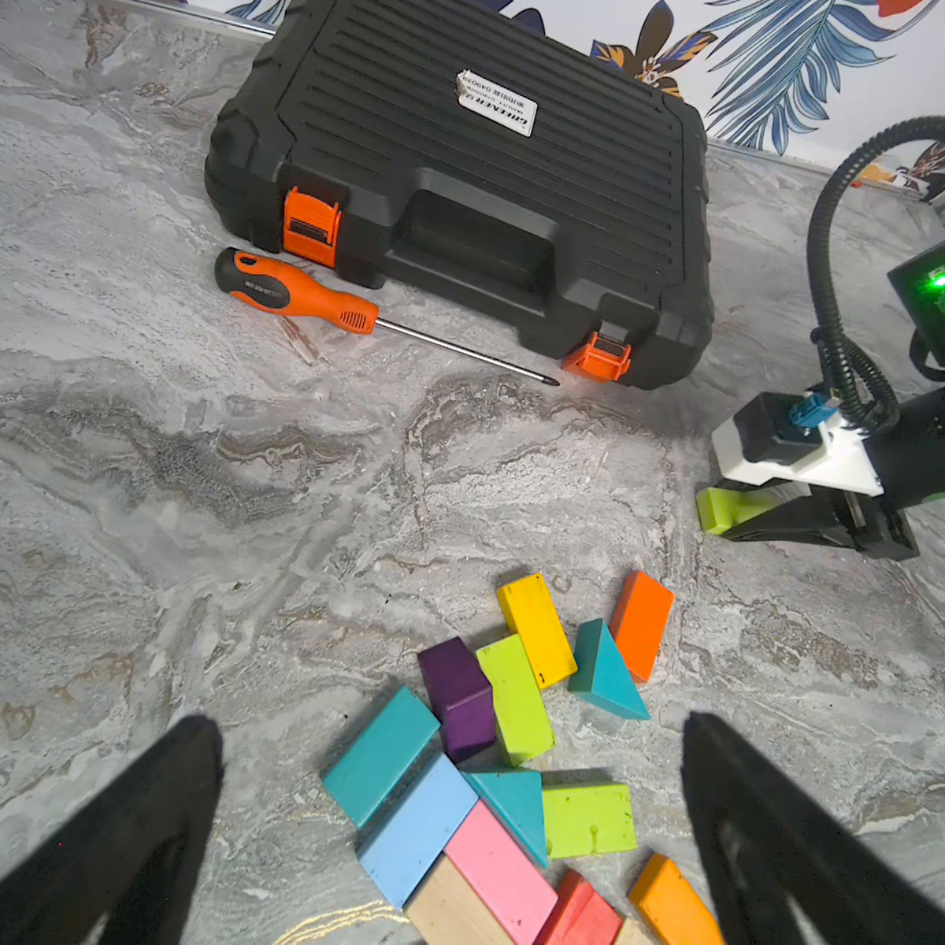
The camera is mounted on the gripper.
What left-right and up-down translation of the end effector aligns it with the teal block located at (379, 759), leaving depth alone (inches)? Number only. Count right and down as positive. [-1.5, 6.8]
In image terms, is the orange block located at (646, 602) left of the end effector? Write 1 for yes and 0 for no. 0
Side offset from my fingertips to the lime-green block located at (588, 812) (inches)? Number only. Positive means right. 3.0
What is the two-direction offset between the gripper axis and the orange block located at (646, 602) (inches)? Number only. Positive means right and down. [5.1, 6.2]
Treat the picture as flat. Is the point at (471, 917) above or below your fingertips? below
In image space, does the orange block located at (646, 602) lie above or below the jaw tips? above
